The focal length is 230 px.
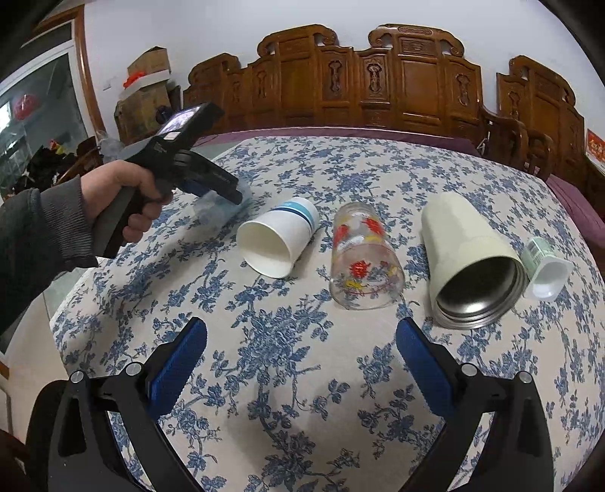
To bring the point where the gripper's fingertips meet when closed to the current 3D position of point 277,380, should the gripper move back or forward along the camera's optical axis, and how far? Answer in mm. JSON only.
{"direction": "forward", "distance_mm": 44}

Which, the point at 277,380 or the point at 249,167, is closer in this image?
the point at 277,380

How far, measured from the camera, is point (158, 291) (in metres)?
0.26

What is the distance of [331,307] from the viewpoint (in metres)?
0.22

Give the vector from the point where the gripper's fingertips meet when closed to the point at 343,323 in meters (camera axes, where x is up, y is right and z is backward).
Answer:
(-0.027, 0.038, -0.077)

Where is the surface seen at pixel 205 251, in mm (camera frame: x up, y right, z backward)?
(5, -135, -309)

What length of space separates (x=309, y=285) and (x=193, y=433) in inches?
7.40

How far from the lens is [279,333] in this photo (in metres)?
0.21

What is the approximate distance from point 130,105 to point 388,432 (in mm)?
2260

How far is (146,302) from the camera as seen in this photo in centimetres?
25.1

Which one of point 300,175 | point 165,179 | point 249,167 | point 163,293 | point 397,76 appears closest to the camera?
point 165,179

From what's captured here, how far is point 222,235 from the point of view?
0.33 m

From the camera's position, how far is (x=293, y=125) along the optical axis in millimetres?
1261

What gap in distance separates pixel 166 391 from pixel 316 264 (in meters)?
0.21

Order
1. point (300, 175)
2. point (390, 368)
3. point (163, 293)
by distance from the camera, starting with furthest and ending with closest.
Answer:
point (300, 175) > point (163, 293) > point (390, 368)

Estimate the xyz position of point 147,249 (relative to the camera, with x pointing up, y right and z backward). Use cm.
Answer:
(0.9, -26.4, -33.7)

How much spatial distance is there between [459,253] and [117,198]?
0.32 metres

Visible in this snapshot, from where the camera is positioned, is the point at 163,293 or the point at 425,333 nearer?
the point at 425,333

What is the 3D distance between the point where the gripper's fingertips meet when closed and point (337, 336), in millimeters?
83

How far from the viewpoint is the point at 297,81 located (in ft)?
3.62

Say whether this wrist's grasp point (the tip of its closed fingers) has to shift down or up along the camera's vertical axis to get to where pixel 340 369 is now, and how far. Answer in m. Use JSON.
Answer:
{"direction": "down", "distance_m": 0.058}

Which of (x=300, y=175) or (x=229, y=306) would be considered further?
(x=300, y=175)

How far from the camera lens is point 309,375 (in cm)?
17.4

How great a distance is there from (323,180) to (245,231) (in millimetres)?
229

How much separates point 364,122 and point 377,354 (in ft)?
4.09

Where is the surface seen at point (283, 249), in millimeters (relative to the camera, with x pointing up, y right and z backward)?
(6, -18, -231)

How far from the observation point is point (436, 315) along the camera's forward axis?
0.571 feet
